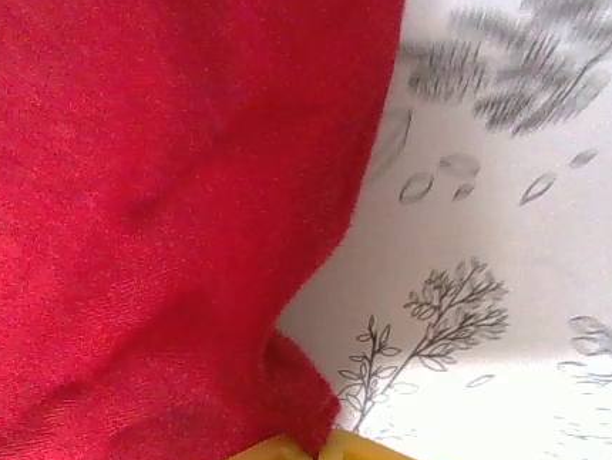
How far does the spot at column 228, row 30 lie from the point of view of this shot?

10.1 centimetres.

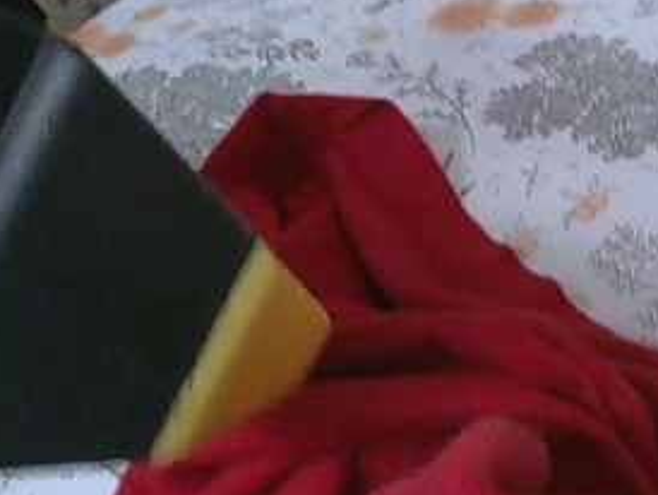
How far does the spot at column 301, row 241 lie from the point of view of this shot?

37.6 centimetres.

